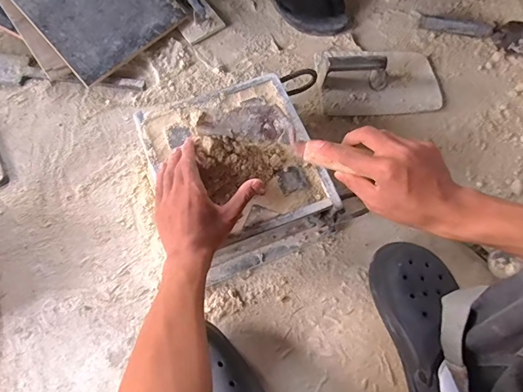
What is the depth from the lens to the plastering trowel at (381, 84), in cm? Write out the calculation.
Edges: (319, 85), (440, 85)
Actual size across the line of sight ≈ 22.2 cm
Size in pixels = 440 - 319 = 121 px
Focal length ≈ 370 px
Depth = focal length · actual size / size in pixels = 370 · 22.2 / 121 = 67.9 cm
